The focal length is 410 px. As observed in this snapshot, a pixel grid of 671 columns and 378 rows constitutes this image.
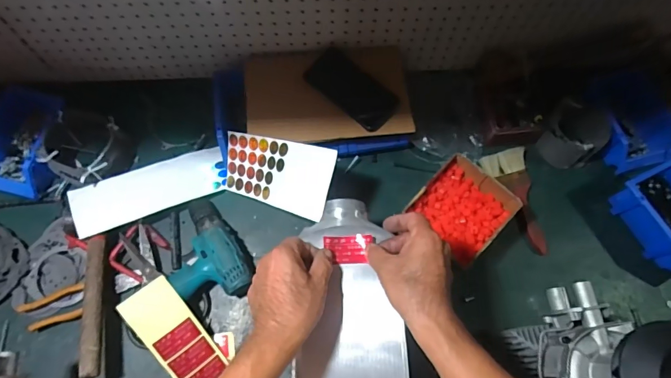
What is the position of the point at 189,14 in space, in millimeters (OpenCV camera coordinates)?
(-245, -293, 684)

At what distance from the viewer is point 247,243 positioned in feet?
2.377

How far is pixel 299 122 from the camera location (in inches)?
28.45

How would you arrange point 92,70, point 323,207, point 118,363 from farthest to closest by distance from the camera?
point 92,70 > point 118,363 > point 323,207

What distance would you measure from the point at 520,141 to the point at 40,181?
88.4 cm

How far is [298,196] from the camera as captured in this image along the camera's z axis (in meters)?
0.616

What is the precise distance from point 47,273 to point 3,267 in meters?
0.071

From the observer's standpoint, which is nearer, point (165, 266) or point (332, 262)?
point (332, 262)

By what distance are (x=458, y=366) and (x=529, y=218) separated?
44.1cm

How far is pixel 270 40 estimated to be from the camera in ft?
2.455

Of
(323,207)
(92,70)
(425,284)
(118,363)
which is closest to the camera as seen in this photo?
(425,284)

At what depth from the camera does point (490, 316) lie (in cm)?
67.8

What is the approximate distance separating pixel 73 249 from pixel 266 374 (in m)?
0.504

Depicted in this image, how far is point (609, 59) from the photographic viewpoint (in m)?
0.809

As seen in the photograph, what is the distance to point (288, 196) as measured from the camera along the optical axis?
0.633 meters

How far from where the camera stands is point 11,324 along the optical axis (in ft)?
2.177

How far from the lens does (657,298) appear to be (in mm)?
705

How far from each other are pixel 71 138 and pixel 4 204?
0.545 ft

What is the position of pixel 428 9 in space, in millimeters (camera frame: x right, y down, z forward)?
(160, -310, 703)

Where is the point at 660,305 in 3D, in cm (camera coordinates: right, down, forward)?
(55.9, 20.0, 70.0)

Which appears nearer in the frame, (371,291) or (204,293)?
(371,291)

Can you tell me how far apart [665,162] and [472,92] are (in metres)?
0.359
